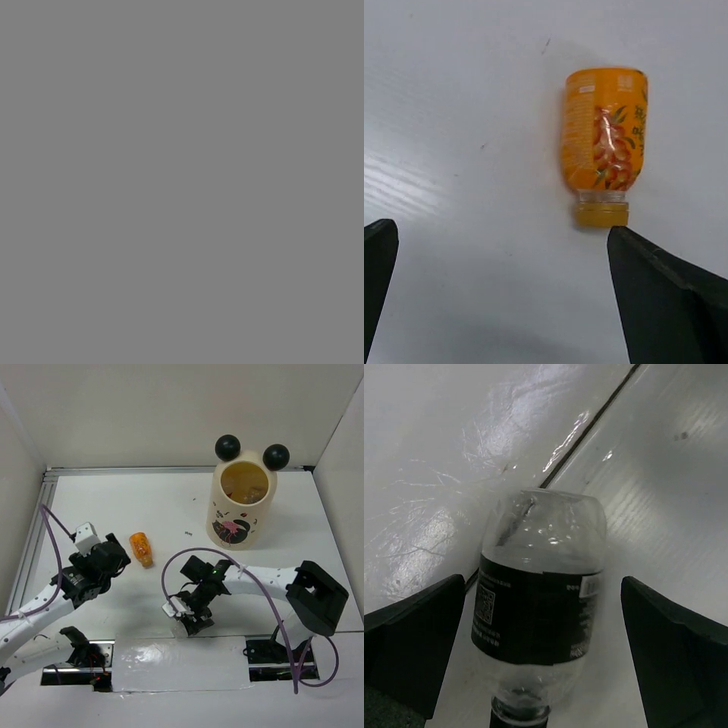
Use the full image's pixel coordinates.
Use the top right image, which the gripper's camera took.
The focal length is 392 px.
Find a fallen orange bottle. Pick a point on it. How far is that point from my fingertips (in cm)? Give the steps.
Where the fingertips would meet: pixel (500, 232), depth ≈ 14.9 cm
Fallen orange bottle: pixel (603, 140), depth ≈ 27.4 cm
Forward = object depth - fingertip depth = 27.4 - 14.9 = 12.5 cm
Right of the fingertips ≈ 6.7 cm
Down from the fingertips ≈ -5.0 cm
Total distance = sqrt(forward^2 + right^2 + down^2) = sqrt(12.5^2 + 6.7^2 + (-5.0)^2) = 15.0 cm
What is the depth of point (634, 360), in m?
0.116
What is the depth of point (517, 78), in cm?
32.0
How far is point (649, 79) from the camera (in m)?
0.354
